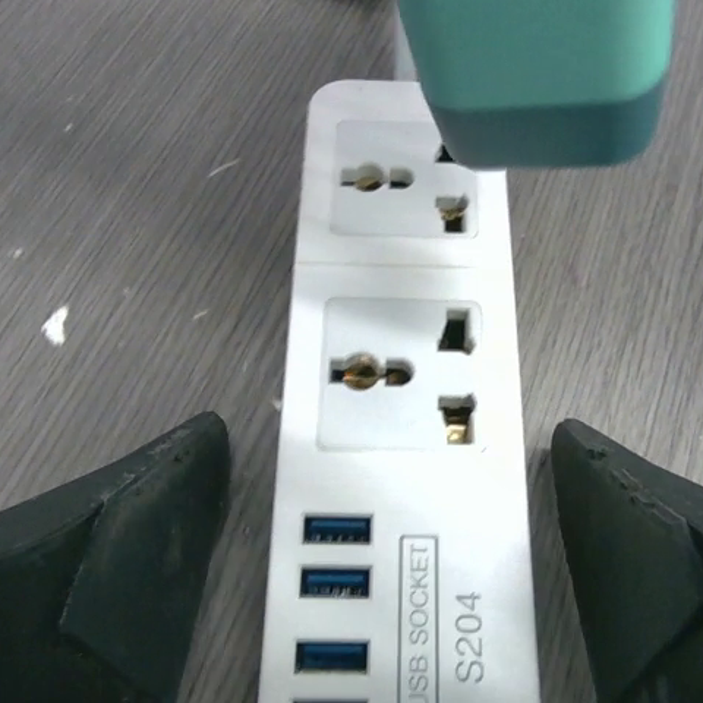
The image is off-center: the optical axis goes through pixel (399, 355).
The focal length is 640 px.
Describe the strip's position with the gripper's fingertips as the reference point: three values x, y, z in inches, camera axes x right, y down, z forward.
[0.1, 0.1, -1.0]
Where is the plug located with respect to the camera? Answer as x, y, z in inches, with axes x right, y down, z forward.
[0.5, -1.1, 2.4]
